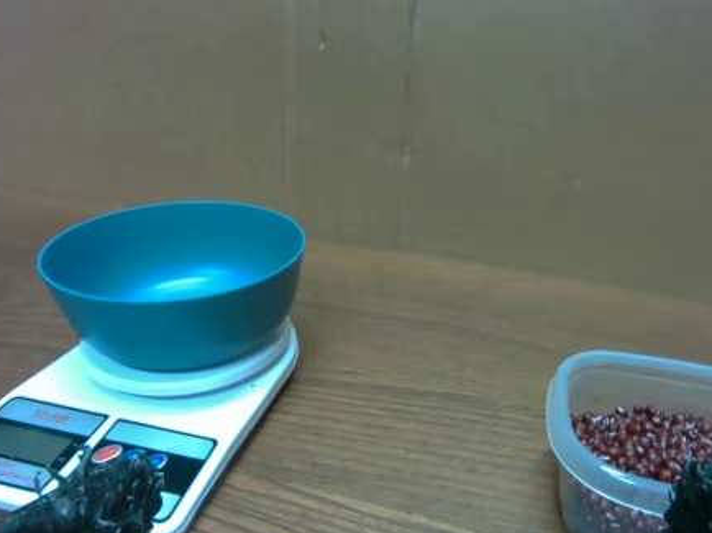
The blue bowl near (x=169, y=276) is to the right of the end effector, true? no
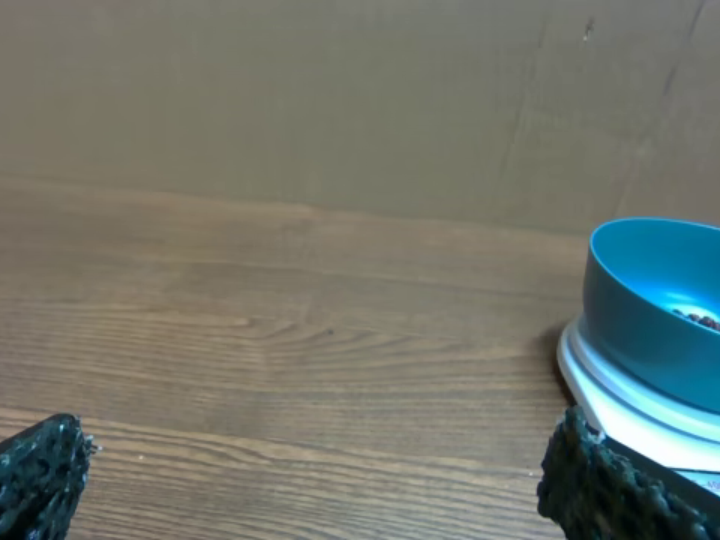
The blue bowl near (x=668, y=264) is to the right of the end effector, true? yes
